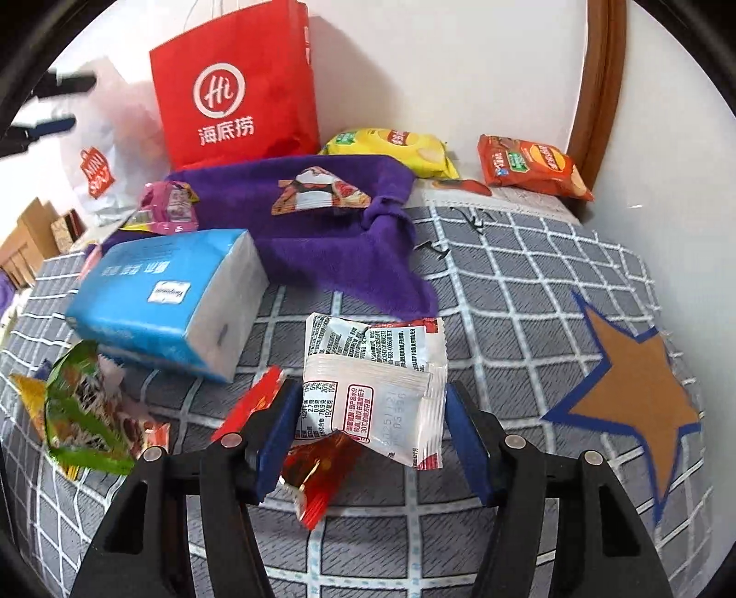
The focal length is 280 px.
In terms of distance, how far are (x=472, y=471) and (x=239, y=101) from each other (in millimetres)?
431

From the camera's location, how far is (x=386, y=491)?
0.373 ft

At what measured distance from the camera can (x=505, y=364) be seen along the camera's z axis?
0.155 m

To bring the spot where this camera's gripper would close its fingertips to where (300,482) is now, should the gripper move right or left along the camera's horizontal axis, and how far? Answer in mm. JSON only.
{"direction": "left", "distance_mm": 34}

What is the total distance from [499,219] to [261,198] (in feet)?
0.880

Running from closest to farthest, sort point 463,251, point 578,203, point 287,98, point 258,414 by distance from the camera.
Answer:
point 258,414
point 463,251
point 287,98
point 578,203

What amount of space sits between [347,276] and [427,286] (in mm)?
55

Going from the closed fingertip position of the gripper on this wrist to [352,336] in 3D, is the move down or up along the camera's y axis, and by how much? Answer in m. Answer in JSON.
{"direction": "up", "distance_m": 0.027}

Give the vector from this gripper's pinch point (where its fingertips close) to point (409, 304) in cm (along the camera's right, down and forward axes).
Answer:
(2.1, -4.2, 4.9)

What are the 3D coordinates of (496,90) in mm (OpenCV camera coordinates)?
(199, -360, 322)

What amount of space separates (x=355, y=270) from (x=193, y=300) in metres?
0.101

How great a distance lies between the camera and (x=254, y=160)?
1.053ft

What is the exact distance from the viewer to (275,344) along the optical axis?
170mm

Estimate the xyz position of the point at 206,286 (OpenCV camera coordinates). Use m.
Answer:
(-0.085, -0.013, 0.126)

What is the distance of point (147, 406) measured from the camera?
13.1cm

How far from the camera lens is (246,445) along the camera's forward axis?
0.071m

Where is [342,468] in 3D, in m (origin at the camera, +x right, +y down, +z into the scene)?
(-0.015, 0.072, 0.117)

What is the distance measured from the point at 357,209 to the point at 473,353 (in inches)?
5.82

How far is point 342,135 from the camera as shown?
0.344m

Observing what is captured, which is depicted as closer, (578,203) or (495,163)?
(495,163)

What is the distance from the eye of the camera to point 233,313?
0.153 meters

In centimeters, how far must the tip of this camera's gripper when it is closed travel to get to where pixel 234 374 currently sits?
8.9

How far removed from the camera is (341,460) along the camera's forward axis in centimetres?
11.9

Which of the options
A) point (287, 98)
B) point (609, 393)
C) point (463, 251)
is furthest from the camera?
point (287, 98)

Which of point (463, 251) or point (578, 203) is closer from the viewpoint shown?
point (463, 251)

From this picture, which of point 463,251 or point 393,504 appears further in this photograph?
point 463,251
